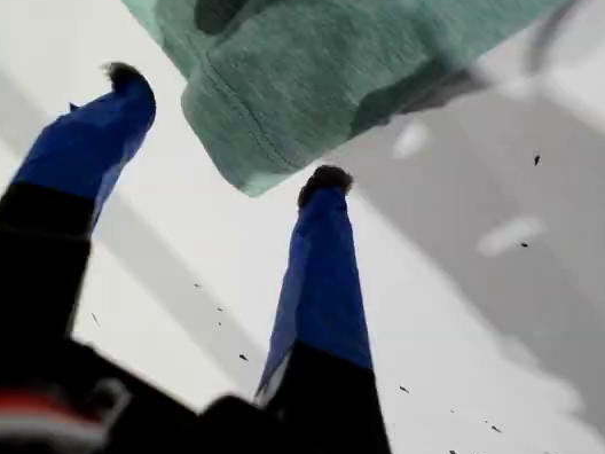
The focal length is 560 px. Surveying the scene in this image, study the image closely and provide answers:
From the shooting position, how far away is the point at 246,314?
0.222 m

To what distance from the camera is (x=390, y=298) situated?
185mm

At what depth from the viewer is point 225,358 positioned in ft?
0.810

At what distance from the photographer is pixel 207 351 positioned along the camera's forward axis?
0.249m

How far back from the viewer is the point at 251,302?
216mm

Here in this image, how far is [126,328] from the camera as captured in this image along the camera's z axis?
263mm
